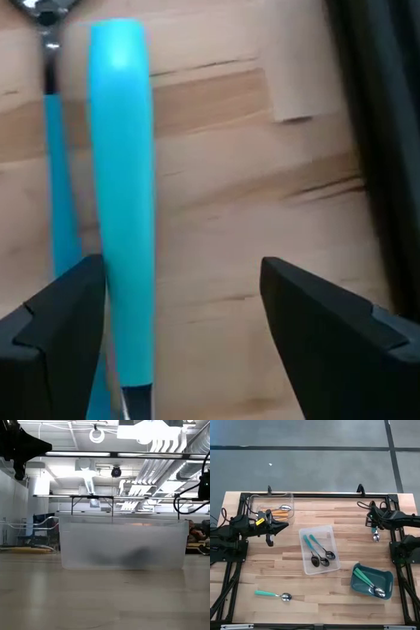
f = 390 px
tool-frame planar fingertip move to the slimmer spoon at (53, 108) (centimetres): 4.4 to the left / 4.0 up
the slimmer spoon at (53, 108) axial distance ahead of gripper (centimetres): 3.3
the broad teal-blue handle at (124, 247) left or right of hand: left
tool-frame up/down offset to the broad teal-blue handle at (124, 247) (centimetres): 0.6 up
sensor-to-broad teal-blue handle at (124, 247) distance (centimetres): 10.8
